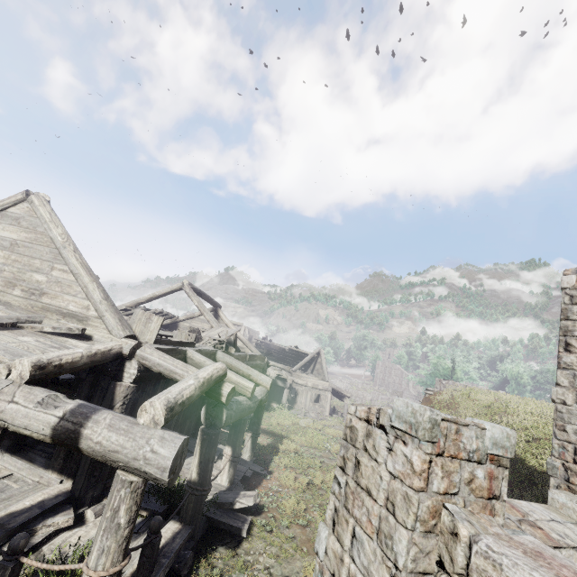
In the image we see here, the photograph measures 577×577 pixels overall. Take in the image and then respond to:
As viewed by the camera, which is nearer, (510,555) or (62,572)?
(510,555)

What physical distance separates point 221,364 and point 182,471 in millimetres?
3584

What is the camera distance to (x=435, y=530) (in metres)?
2.70

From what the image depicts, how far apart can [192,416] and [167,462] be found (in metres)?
6.69

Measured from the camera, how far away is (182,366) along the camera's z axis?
6.48 meters

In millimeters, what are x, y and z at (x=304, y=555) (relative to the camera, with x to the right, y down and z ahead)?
(317, 5364, 5789)

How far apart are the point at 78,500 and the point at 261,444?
22.3 ft

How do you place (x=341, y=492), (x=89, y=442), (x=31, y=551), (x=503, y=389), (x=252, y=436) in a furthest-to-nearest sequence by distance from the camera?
(x=503, y=389) > (x=252, y=436) > (x=31, y=551) > (x=89, y=442) > (x=341, y=492)

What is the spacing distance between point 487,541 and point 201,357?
7.66 meters

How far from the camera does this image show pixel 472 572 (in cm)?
235

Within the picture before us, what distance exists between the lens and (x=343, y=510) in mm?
3408

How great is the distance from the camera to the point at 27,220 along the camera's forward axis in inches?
311

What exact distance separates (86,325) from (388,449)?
708 centimetres

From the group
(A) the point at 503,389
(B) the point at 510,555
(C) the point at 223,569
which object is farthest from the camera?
(A) the point at 503,389

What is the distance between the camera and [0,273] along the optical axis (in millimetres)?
7605

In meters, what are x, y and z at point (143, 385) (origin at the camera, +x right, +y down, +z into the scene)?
(-3.50, 2.34, 6.97)

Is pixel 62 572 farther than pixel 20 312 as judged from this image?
No

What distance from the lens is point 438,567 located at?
2621mm

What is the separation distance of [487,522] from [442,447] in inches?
32.4

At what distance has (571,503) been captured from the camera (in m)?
4.65

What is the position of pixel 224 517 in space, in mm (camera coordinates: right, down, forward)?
(-1364, 4924, 6191)

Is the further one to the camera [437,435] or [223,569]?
[223,569]

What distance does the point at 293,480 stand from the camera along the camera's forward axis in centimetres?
841
